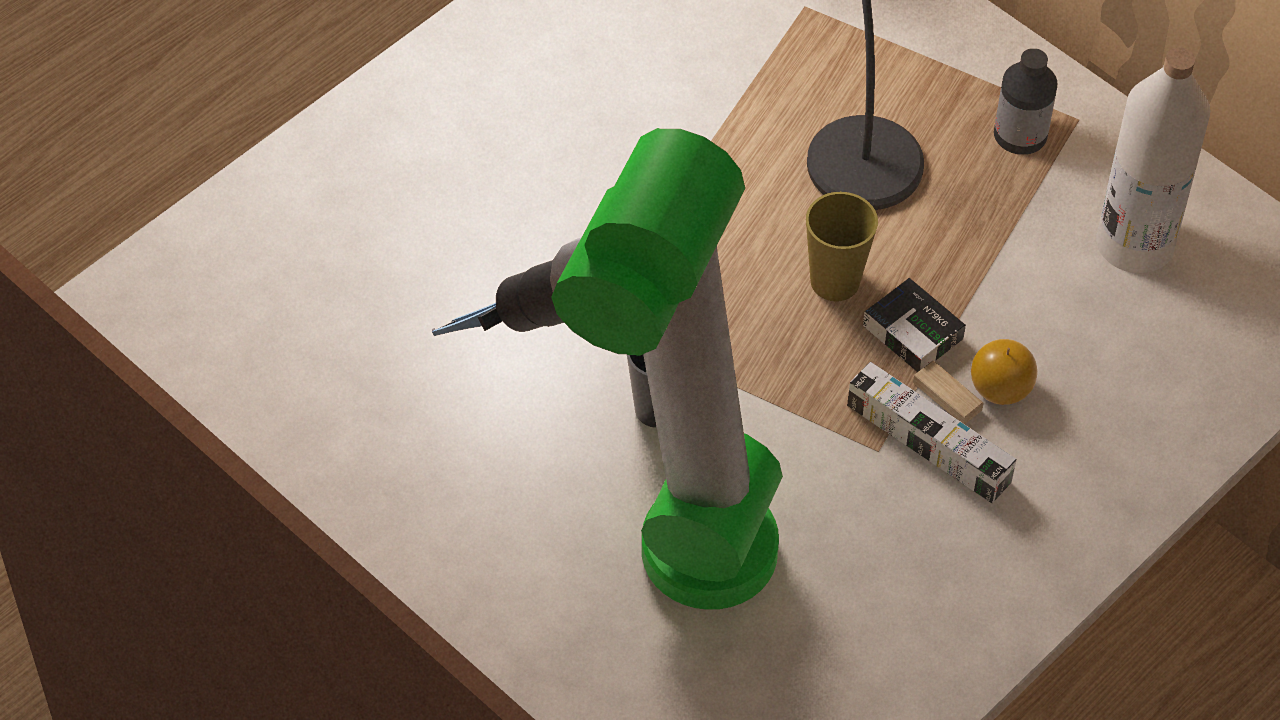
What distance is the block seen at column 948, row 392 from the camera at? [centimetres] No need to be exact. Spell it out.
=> Three hundred nineteen centimetres.
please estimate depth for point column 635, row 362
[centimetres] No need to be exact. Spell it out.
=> Three hundred fourteen centimetres.
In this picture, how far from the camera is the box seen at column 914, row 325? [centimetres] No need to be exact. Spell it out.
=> Three hundred twenty-two centimetres.
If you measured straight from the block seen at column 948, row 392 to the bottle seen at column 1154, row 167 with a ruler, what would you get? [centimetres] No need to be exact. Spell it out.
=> Thirty-two centimetres.
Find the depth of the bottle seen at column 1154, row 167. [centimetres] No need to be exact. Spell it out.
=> Three hundred fifteen centimetres.
